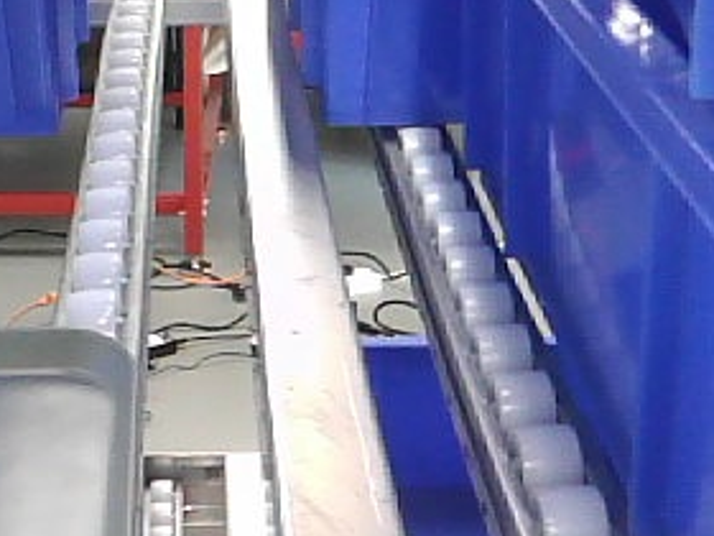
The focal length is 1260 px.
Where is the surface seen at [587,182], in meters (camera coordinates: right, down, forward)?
(0.081, -0.030, 0.464)

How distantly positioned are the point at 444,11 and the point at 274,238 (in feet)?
0.669

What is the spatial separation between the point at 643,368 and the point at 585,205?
9.1 centimetres

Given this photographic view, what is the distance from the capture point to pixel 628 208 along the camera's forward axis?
41.6cm

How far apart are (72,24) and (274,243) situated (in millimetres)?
225

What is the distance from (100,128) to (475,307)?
0.281 meters

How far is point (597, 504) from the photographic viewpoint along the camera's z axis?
44.0cm

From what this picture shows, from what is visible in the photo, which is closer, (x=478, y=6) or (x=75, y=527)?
(x=75, y=527)

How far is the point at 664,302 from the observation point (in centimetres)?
38.5

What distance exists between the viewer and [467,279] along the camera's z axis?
0.581 m

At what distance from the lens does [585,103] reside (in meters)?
0.453

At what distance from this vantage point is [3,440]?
431 mm

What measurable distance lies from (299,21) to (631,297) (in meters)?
0.371

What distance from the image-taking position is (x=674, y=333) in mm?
387

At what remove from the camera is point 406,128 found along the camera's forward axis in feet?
2.372

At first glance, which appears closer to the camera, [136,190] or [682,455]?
[682,455]

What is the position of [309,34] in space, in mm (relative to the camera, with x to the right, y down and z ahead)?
(-27, -131, 714)

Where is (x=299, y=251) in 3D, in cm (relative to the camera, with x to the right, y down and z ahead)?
(-2.4, -0.7, 54.1)

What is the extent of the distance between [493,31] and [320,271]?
0.152 meters

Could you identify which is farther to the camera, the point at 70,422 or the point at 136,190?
the point at 136,190

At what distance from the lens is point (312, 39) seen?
2.343 feet
